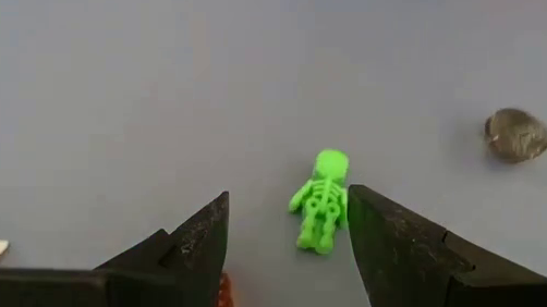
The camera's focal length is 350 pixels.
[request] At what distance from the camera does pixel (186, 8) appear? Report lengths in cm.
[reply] 17.6
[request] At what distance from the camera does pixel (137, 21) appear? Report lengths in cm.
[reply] 16.7
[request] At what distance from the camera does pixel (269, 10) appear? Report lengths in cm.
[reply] 18.1
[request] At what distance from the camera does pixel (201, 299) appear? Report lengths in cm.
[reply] 7.3
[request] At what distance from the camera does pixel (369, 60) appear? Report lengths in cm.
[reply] 16.9
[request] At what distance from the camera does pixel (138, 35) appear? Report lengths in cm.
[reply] 16.3
